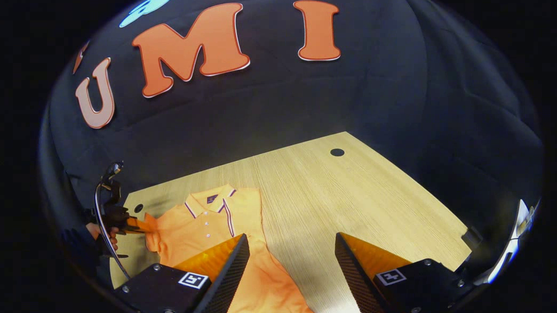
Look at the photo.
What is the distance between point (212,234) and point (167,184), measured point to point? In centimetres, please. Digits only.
40
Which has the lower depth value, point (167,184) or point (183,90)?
point (183,90)
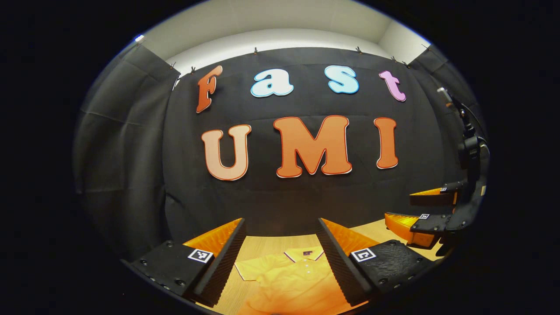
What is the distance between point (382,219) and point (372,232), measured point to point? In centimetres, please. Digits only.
19
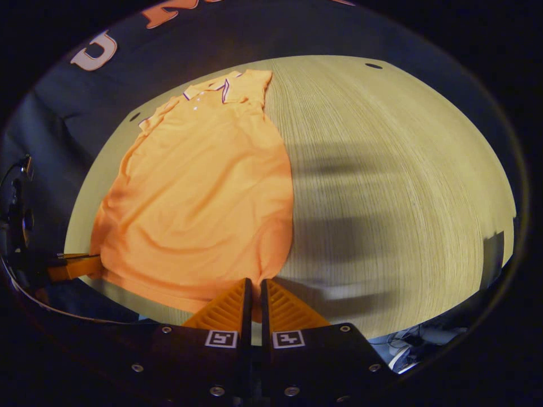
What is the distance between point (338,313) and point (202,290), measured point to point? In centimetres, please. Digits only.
12
